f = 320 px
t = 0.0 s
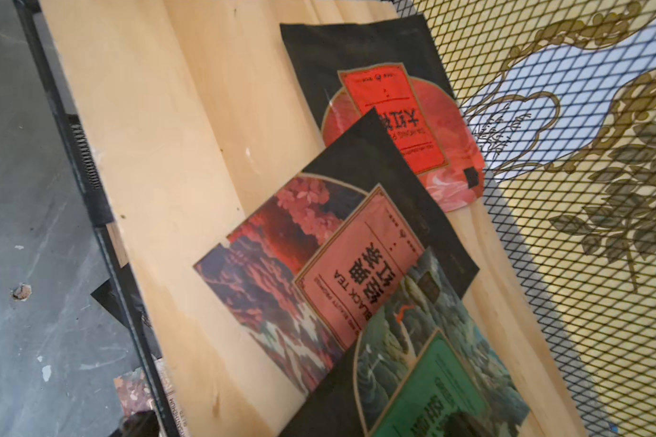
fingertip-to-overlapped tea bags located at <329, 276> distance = 44 mm
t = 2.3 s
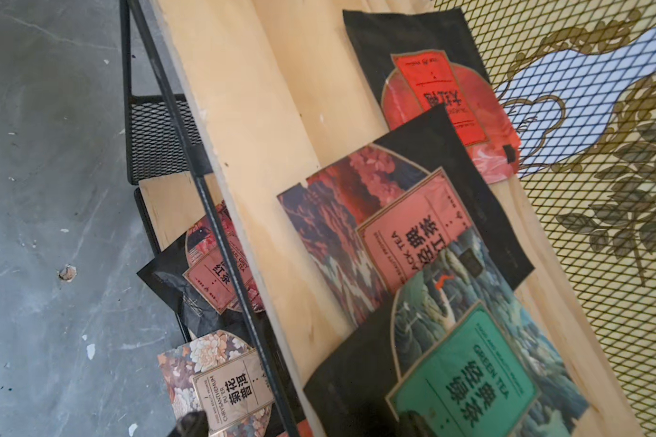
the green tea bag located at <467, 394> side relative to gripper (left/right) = Right
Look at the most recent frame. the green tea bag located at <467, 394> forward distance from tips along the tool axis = 11 mm
